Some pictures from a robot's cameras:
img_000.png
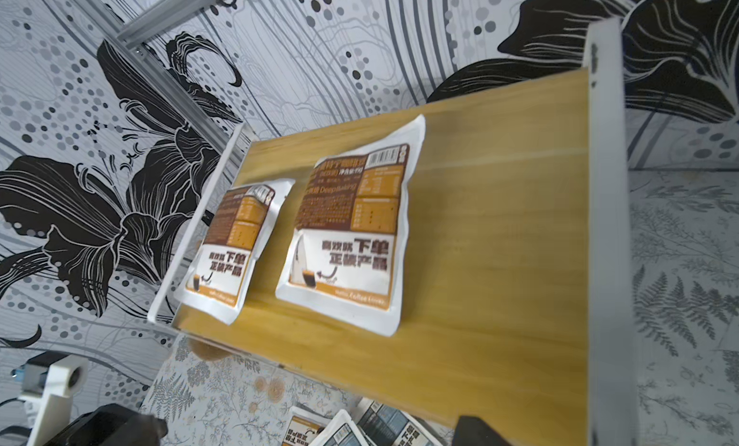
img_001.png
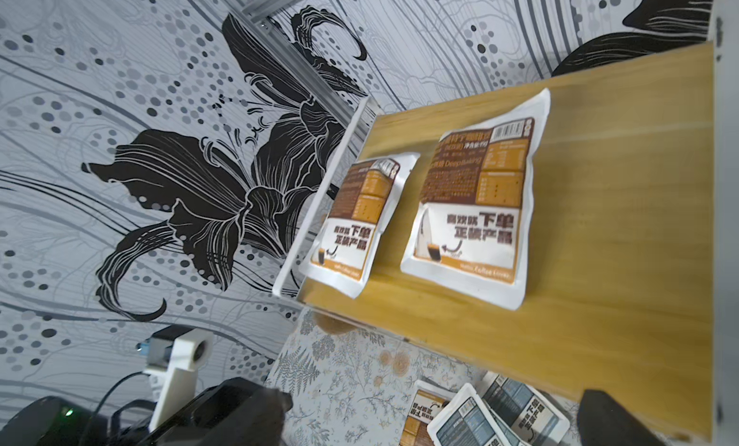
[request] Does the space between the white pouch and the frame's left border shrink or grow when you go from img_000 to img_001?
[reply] Grow
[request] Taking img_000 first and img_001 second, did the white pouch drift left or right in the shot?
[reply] Right
